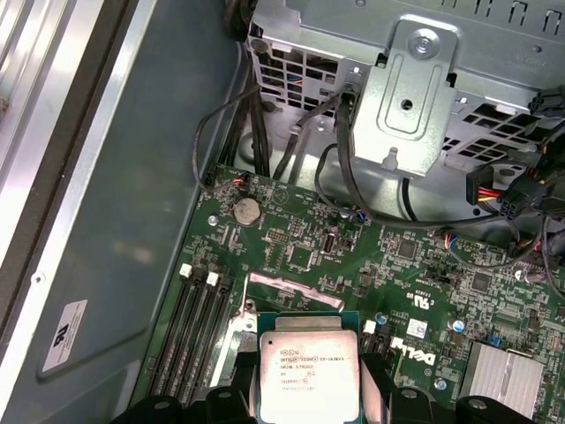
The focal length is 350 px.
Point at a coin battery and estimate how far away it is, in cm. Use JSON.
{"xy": [247, 210], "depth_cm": 26.4}
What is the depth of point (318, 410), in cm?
14.7
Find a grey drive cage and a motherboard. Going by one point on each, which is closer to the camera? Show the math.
Grey drive cage: at (415, 89), depth ≈ 18.9 cm
Motherboard: at (354, 257), depth ≈ 26.2 cm
Depths: 18.9 < 26.2
Closer: grey drive cage
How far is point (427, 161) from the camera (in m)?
0.185
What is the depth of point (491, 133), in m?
0.225
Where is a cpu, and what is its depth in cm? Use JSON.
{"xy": [308, 369], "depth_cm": 15.0}
